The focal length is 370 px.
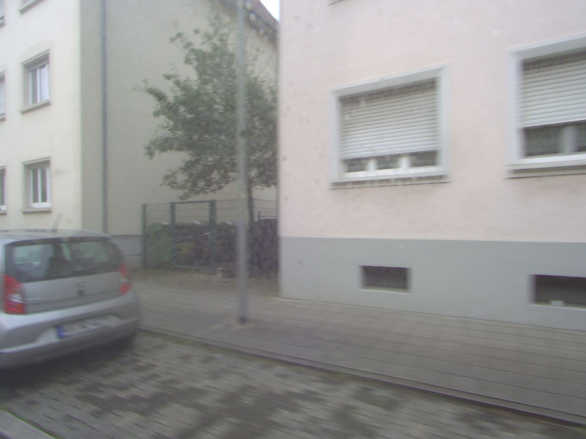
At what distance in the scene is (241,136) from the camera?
5.32m

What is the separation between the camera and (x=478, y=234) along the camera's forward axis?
5.30 metres

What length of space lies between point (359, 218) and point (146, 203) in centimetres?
816

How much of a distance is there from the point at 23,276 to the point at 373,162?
5056 mm

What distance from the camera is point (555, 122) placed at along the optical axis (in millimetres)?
5035

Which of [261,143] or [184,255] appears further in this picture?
[184,255]

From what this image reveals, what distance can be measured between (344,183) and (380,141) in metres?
0.88

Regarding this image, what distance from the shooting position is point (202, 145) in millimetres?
9555

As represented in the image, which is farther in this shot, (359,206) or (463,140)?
(359,206)

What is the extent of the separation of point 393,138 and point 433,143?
0.65 meters

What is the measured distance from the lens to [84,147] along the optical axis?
10.2 m

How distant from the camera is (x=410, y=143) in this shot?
598 cm

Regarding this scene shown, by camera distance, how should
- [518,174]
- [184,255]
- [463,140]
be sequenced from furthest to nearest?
1. [184,255]
2. [463,140]
3. [518,174]

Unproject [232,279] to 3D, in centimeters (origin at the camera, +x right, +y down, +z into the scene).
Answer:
(-152, 145, 935)

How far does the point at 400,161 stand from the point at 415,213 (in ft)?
2.92

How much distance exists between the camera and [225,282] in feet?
29.0

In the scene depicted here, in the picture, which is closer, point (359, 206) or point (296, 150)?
point (359, 206)

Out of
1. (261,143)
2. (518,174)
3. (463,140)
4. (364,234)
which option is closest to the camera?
(518,174)

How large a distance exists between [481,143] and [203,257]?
30.7 ft

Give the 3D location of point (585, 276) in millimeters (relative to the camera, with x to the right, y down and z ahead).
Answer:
(3595, 682, 4632)

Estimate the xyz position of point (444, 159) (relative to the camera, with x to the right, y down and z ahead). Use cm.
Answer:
(224, -86, 557)

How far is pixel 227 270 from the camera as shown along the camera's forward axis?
1116cm

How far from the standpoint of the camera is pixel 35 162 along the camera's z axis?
1154 centimetres
